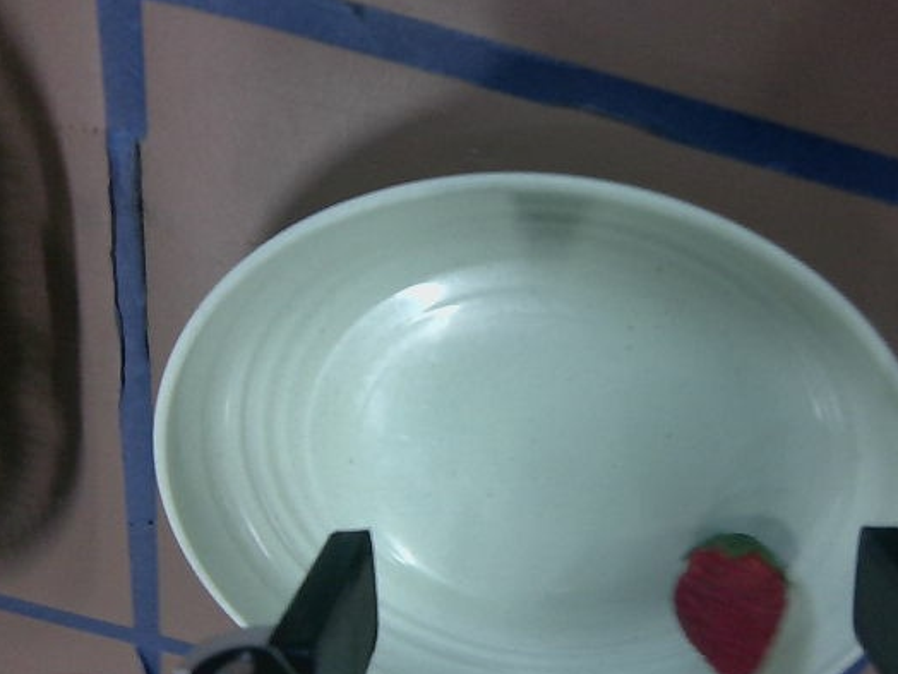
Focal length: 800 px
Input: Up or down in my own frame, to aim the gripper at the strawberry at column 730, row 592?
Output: You'd move down.
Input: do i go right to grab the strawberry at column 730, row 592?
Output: yes
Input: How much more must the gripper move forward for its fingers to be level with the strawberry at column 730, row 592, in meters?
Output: Estimated 0.062 meters.
